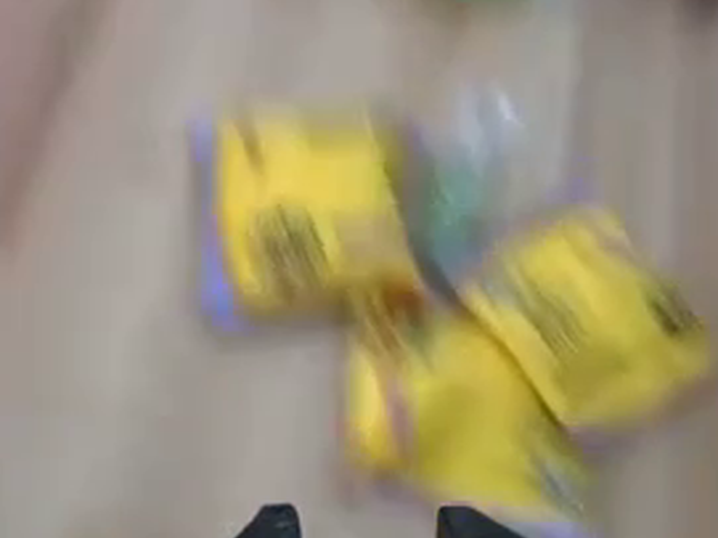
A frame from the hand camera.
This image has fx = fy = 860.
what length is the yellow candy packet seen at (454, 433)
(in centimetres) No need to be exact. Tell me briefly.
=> About 8 centimeters.
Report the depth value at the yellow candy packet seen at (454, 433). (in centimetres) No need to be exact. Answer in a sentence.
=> I'd say 26 centimeters.
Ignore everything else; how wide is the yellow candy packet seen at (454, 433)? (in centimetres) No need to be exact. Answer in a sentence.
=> My estimate is 5 centimeters.
